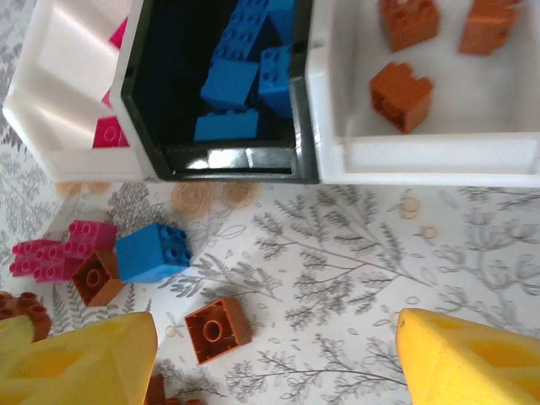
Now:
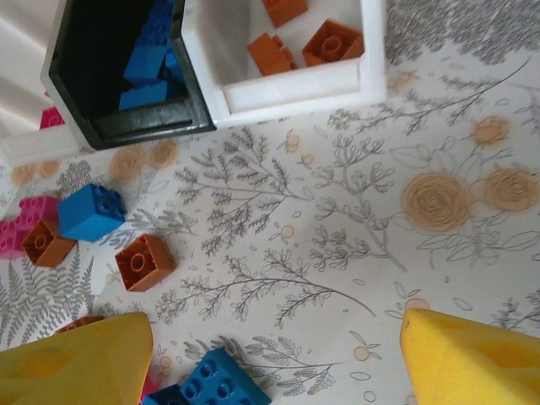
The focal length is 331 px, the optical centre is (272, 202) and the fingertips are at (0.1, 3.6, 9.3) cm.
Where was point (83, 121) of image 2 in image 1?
[154, 150]
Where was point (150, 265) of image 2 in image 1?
[229, 338]
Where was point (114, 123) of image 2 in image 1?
[190, 156]
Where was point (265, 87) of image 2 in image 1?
[402, 148]
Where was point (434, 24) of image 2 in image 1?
out of view
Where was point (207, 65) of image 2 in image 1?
[331, 114]
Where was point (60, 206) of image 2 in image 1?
[119, 242]
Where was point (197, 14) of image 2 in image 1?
[328, 50]
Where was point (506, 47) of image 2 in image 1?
out of view
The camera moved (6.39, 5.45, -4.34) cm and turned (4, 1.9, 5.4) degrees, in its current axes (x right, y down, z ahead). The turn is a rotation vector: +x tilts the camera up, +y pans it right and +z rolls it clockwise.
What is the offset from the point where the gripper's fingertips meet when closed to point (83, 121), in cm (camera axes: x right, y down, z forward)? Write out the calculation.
Match in image 1: (154, 150)
Lens distortion: small
Without the rotation = (154, 150) rotated by (-4, -1.9, -5.4) degrees = (139, 185)
Disparity in y = 185 - 121 = 64 px
Pixels from centre = 185 - 202 = -17 px
Depth = (focal length · move down - pixels from centre · move ahead) / disparity = (331 · 5.45 - (-17) · (-4.34)) / 64 = (1803.95 - 73.78) / 64 = 1730.17 / 64 = 27.0 cm
Right of the camera ≈ -15.7 cm
Down from the camera ≈ -6.7 cm
Offset = (right, down, depth) - fingertips = (-15.7, -6.7, 27.0) - (0.1, 3.6, 9.3) = (-15.8, -10.3, 17.7) cm
Is that point where the fingertips would close? no
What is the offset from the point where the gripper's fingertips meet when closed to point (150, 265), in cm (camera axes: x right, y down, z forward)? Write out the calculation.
Match in image 1: (229, 338)
Lens distortion: small
Without the rotation = (229, 338) rotated by (-4, -1.9, -5.4) degrees = (231, 371)
Disparity in y = 371 - 265 = 106 px
Pixels from centre = 371 - 202 = 169 px
Depth = (focal length · move down - pixels from centre · move ahead) / disparity = (331 · 5.45 - 169 · (-4.34)) / 106 = (1803.95 - (-733.46)) / 106 = 2537.41 / 106 = 23.9 cm
Right of the camera = (x - centre x) · depth / focal length = (150 - 272) · 23.9 / 331 = -8.8 cm
Down from the camera = (y - centre y) · depth / focal length = (265 - 202) · 23.9 / 331 = 4.5 cm
Offset = (right, down, depth) - fingertips = (-8.8, 4.5, 23.9) - (0.1, 3.6, 9.3) = (-8.9, 0.9, 14.6) cm
Is that point where the fingertips would close? no
